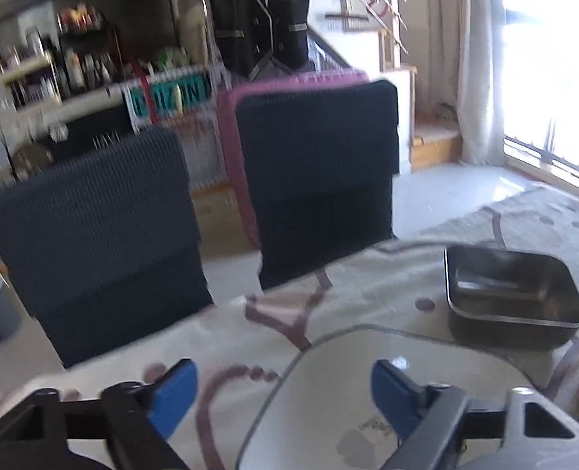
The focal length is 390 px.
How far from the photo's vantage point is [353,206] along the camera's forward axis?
956mm

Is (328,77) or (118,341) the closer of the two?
(118,341)

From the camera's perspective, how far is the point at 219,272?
1652mm

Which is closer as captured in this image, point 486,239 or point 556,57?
point 486,239

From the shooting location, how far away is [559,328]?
9.95 inches

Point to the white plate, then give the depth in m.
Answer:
[330, 394], 0.280 m

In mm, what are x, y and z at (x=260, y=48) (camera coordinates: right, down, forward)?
(-125, -842, 1583)

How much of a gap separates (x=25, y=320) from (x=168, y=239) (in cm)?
135.9

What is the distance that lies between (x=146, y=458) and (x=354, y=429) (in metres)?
0.229

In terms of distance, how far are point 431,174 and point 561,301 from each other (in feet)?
7.300

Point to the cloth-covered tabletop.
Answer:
(544, 220)

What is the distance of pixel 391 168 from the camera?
92.8 cm

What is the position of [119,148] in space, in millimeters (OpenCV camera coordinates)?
(-288, -154, 602)

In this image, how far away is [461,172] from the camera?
2.393 metres

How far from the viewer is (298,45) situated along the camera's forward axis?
5.408 ft

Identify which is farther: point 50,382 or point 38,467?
point 50,382

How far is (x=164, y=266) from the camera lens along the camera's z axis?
735mm

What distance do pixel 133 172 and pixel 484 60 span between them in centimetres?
248.9

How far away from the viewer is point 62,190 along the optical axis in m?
0.566
